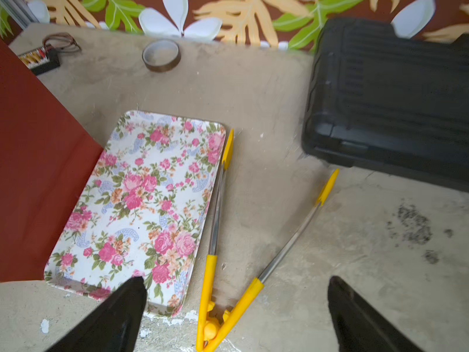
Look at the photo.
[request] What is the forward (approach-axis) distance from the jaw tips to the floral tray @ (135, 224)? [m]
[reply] 0.186 metres
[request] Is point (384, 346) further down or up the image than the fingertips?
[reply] Down
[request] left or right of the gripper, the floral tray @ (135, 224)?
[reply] Left
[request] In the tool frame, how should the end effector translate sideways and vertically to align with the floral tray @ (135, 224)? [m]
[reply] Left: 0.158 metres; down: 0.118 metres
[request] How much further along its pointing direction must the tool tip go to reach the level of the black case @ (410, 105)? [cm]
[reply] 24.6 centimetres
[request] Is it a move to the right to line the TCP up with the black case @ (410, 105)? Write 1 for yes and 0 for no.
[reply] 1
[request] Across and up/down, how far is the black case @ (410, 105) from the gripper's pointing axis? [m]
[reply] Right: 0.263 metres; up: 0.043 metres
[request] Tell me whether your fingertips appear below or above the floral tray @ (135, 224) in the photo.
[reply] Below
